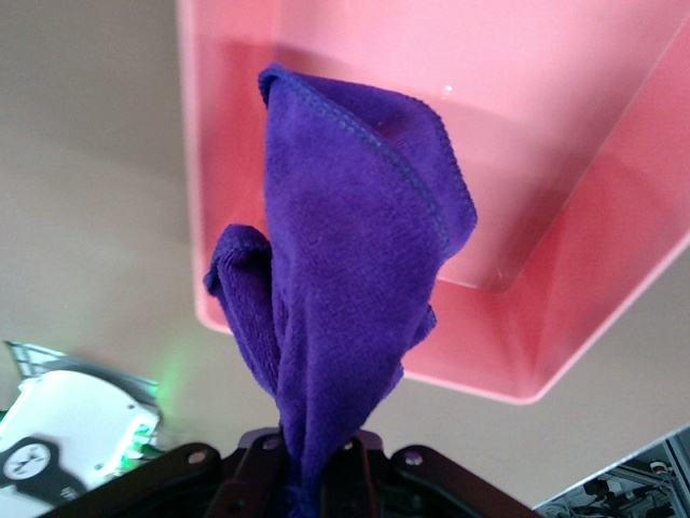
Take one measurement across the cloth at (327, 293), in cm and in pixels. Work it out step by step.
Real size ≈ 12.7 cm
Edges: (286, 443), (384, 91)
Apparent size = √((384 - 286)² + (443 - 91)²) = 365 px
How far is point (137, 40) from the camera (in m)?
0.272
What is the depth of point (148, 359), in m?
0.520
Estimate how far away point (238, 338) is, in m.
0.173
